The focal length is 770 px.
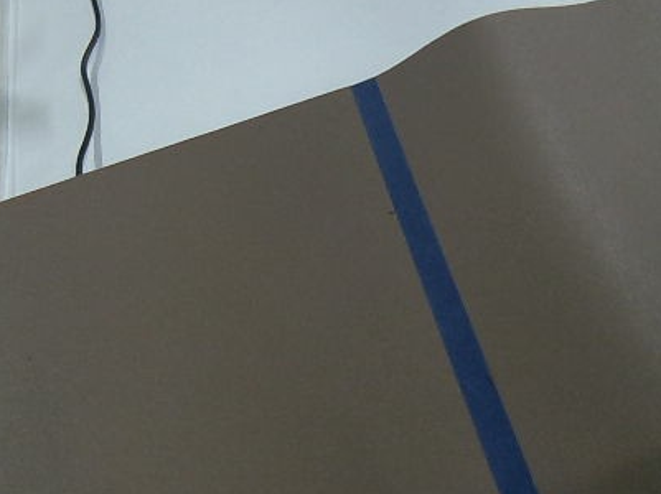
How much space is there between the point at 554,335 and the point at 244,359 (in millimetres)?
99

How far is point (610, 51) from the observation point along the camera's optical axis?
28.3 cm

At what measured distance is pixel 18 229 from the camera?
0.302 metres

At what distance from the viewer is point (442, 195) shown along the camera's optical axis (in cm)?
26.7

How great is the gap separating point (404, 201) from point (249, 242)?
57mm

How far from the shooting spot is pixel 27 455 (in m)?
0.251

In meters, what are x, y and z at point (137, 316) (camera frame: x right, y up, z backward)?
(-0.068, -0.025, -0.269)

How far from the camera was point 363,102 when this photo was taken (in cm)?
29.5

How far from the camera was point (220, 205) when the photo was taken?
28.7 cm

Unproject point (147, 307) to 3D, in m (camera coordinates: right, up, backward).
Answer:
(-0.065, -0.021, -0.270)

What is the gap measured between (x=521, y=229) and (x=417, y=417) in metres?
0.072

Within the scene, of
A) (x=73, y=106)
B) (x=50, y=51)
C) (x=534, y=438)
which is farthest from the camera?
(x=50, y=51)

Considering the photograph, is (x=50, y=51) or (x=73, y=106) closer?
(x=73, y=106)

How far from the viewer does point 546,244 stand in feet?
0.814

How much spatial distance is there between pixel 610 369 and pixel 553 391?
18 mm

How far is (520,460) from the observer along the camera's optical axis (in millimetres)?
216

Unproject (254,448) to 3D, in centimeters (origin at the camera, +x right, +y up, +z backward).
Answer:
(-2.3, -6.2, -23.5)

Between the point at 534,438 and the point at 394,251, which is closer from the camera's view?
the point at 534,438

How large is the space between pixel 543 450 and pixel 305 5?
0.355m

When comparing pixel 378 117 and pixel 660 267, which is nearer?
pixel 660 267

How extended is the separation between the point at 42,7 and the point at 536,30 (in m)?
0.389

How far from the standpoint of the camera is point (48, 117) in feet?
1.597

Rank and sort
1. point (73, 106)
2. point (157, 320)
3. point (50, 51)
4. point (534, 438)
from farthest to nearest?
point (50, 51) → point (73, 106) → point (157, 320) → point (534, 438)
